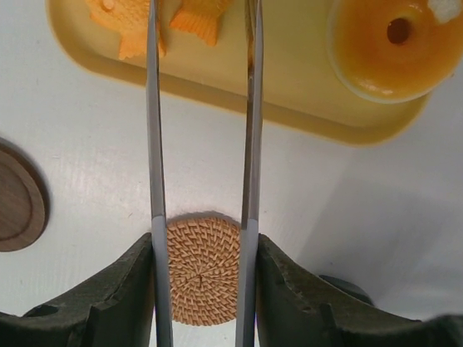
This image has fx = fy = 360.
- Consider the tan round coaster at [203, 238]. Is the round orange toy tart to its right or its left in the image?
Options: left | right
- right
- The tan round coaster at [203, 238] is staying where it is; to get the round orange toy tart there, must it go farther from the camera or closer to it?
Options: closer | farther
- farther
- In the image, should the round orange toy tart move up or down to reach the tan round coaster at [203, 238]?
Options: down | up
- down
